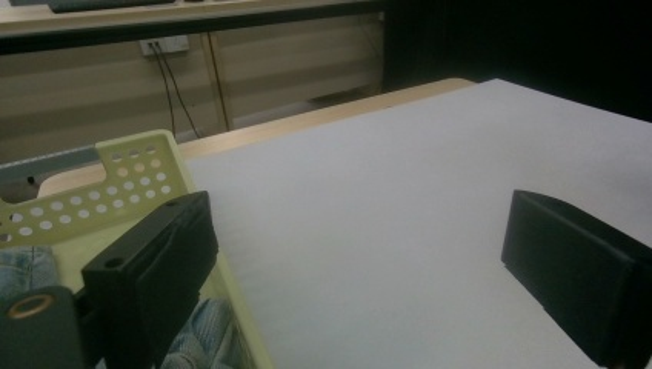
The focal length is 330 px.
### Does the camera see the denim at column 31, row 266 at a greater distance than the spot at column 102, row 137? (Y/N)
N

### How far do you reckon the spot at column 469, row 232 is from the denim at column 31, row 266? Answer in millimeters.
about 372 mm

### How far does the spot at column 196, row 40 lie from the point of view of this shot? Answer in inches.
about 52.9 in

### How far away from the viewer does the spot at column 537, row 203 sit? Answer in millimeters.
about 84 mm

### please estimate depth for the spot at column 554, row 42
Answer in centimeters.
about 93.5 cm

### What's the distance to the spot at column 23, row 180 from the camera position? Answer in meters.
about 0.298 m

